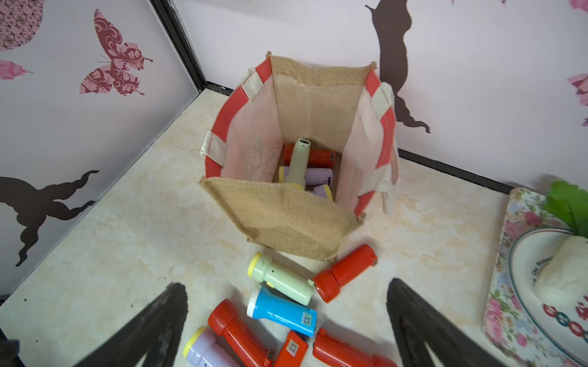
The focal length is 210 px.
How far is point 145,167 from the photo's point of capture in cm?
56.0

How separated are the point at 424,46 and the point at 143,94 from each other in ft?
2.275

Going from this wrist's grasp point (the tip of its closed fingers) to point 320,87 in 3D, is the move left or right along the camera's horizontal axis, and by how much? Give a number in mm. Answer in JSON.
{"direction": "right", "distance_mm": 56}

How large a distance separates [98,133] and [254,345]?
1.959ft

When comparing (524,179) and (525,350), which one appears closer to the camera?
(525,350)

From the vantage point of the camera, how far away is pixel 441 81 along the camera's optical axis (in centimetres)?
39.5

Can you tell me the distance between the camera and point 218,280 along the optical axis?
41.0 centimetres

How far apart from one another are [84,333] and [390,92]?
658 mm

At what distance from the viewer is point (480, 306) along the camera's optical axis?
349 millimetres

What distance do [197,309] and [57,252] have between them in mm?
370

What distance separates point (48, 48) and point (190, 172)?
0.345m

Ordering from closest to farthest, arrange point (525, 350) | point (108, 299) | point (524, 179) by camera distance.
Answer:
point (525, 350) → point (108, 299) → point (524, 179)

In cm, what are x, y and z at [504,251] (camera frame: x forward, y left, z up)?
(37.9, -40.2, -12.9)

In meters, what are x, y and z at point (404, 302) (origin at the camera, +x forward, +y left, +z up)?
(0.085, -0.049, -0.049)

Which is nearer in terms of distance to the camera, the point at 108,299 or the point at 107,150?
the point at 108,299

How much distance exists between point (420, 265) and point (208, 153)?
0.416 m

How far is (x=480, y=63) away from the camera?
1.146ft

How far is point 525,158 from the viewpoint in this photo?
42.0 centimetres

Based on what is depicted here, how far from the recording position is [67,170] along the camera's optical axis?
503 mm

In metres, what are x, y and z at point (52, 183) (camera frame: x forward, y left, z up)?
(0.487, 0.554, -0.016)

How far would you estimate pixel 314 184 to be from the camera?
466mm

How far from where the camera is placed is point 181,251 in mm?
444

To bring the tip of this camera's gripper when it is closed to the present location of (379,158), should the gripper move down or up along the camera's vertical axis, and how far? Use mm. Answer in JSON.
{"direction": "up", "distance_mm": 72}

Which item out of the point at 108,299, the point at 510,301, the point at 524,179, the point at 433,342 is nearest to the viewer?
the point at 433,342

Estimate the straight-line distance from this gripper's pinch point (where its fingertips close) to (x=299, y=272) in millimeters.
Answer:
332

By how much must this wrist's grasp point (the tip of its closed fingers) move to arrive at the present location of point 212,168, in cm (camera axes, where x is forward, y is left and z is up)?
(16.6, 9.4, 6.0)

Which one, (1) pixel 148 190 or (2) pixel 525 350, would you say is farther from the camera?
(1) pixel 148 190
